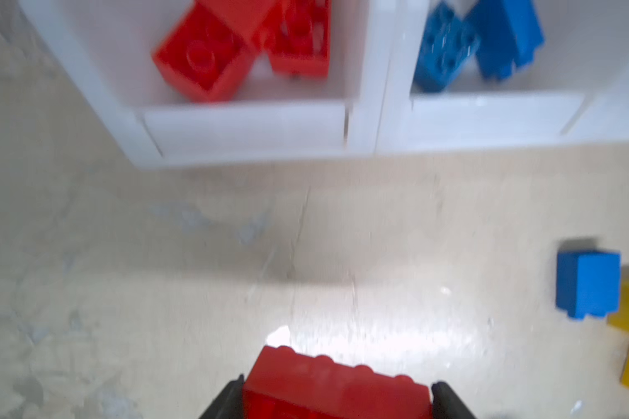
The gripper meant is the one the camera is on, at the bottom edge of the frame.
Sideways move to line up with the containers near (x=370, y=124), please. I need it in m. 0.015 m right
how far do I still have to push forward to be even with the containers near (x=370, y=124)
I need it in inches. 3.1 in
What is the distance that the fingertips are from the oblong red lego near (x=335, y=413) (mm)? 7 mm
